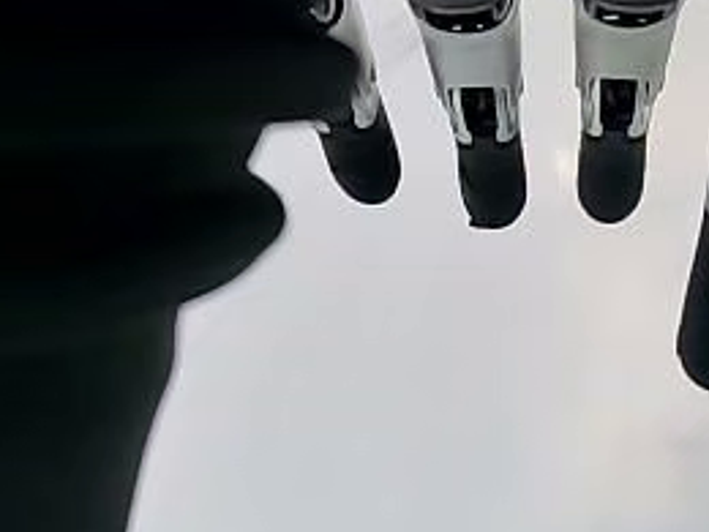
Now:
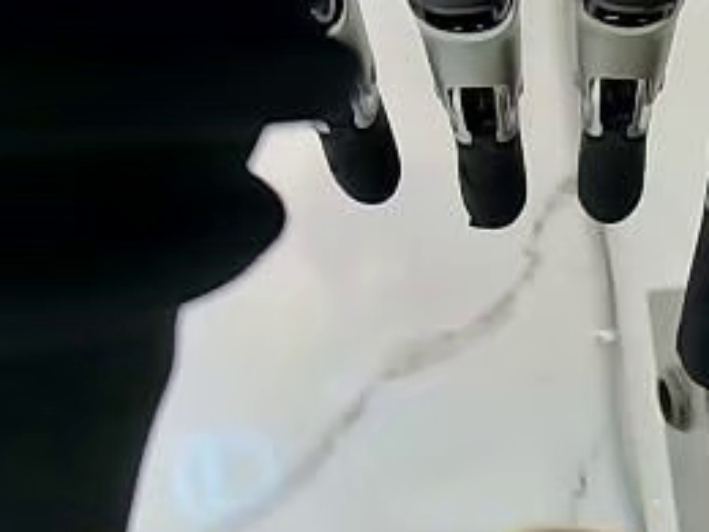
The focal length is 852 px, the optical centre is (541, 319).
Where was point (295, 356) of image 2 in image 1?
out of view
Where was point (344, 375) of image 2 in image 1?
out of view
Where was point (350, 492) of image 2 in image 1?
out of view
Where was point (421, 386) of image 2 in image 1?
out of view
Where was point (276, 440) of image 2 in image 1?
out of view
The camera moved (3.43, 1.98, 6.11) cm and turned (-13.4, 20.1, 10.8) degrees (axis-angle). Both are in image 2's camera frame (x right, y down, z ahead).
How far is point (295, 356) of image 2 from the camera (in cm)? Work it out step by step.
Same point in image 1: out of view, so can't triangulate
Depth by eye ≈ 44.4 cm
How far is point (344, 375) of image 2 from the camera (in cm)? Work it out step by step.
Same point in image 1: out of view, so can't triangulate
Depth by eye ≈ 44.7 cm
